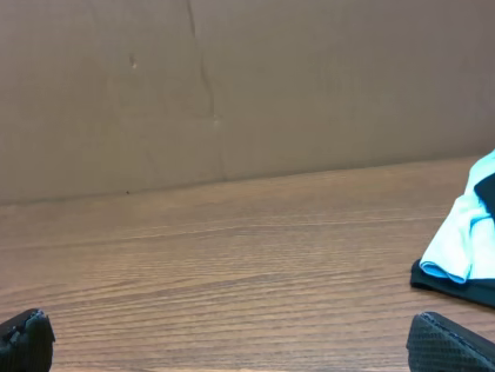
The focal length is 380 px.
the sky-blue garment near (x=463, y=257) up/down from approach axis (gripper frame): Down 12.4 centimeters
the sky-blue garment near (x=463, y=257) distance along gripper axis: 21.5 centimeters
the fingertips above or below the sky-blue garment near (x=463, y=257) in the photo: Below
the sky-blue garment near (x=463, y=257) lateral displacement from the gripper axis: Right 20.9 centimeters
